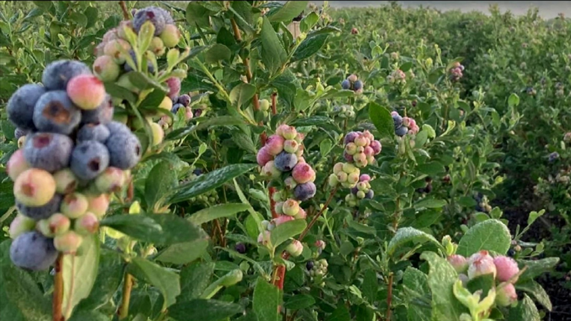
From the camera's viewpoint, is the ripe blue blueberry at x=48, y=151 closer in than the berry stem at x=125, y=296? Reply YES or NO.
YES
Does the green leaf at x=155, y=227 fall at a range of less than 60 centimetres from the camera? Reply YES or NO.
YES
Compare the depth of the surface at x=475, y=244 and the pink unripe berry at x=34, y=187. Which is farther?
the surface at x=475, y=244
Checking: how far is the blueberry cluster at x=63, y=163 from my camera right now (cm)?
28.4 centimetres.
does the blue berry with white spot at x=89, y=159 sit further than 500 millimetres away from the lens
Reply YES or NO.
NO
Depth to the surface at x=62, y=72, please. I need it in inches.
I'd say 11.5 inches.
